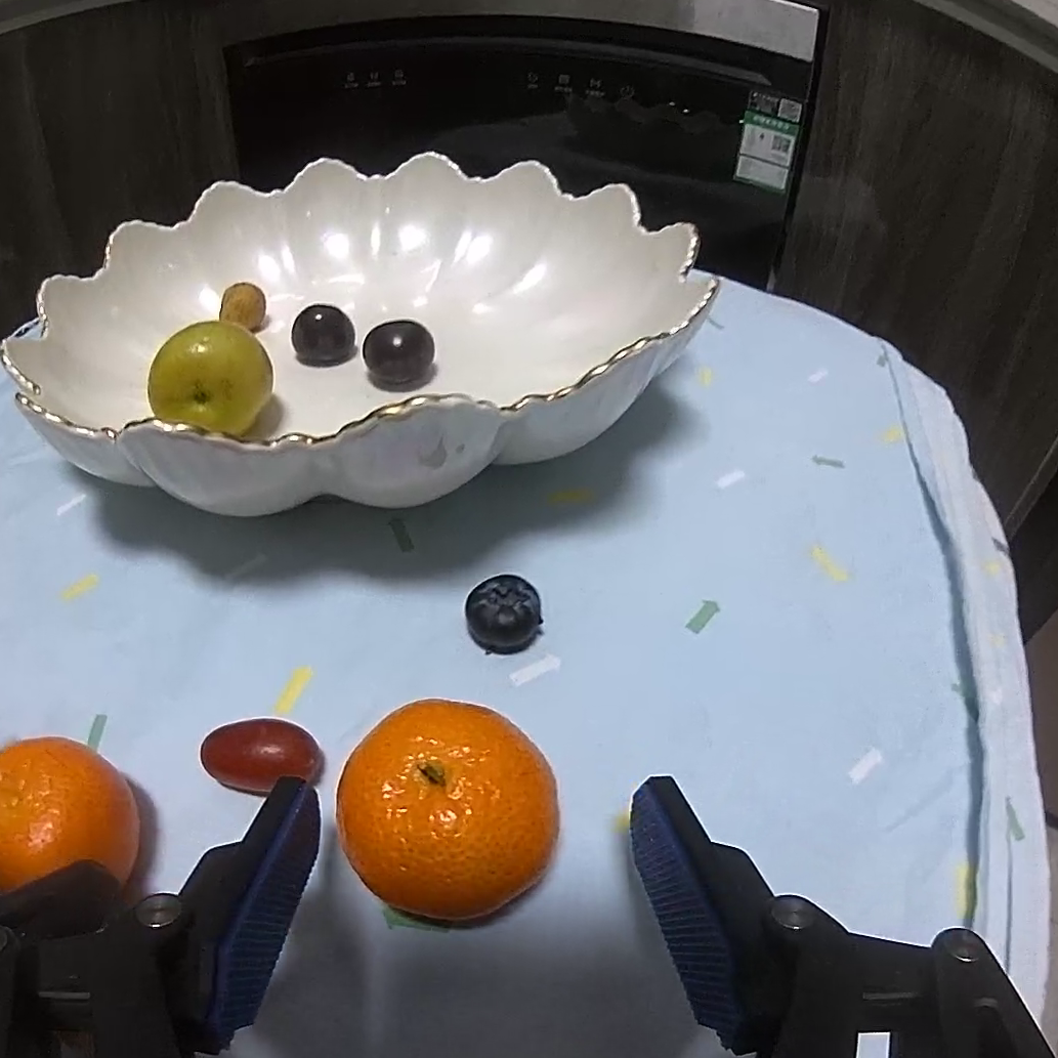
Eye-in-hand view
In the photo, compared with the blueberry near [502, 610], is the bowl near [553, 305] down or up? Answer: Up.
To get to the bowl near [553, 305], which way along the depth axis does the red date near [246, 754] move, closer to the camera or farther from it? Answer: Farther.
If the robot picked up the blueberry near [502, 610] and carried it to the bowl near [553, 305], would that object end up farther from the camera or closer to it than where it started? Answer: Farther.
State whether the blueberry near [502, 610] lies to the right or left of the green fruit near [211, 371] as seen in the image. Answer: Right.
